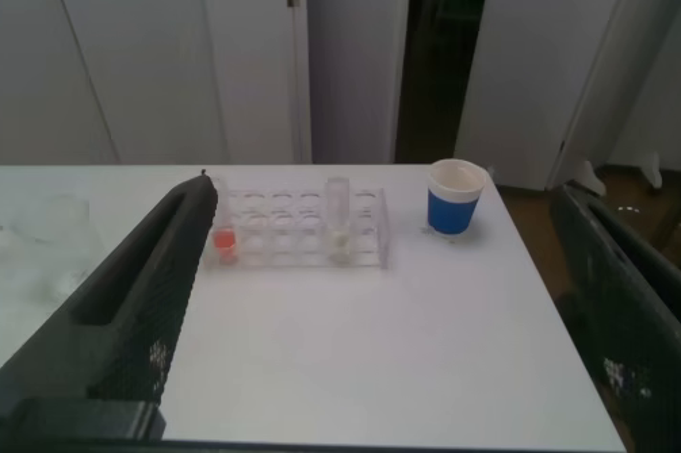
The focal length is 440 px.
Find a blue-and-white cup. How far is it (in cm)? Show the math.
Location: (455, 177)
Opposite edges: (436, 229), (463, 162)
Size in pixels = √((463 − 436)² + (229 − 162)²) = 72 px
Real size ≈ 10.0 cm
Depth = focal length × real size / size in pixels = 440 × 10.0 / 72 = 61.1 cm
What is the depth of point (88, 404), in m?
0.063
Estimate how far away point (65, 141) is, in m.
1.489
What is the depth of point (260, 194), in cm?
66.8
